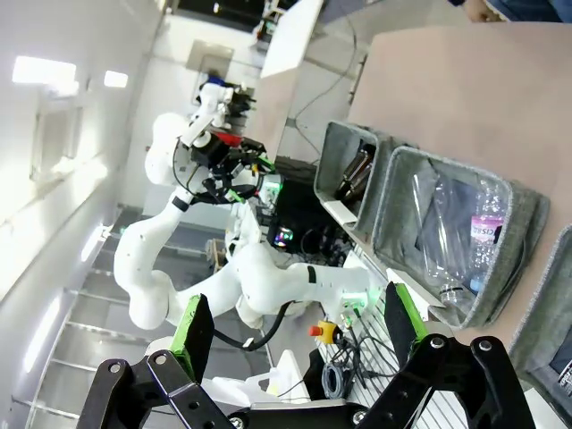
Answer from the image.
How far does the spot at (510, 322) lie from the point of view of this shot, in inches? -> Its depth is about 15.3 in.
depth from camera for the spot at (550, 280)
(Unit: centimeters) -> Roughly 28.2 cm from the viewpoint.
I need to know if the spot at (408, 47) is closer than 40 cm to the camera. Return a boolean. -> False
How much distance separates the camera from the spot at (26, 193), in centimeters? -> Around 201.3 cm.
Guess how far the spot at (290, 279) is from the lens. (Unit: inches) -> About 35.2 in.
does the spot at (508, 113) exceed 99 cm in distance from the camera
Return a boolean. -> False
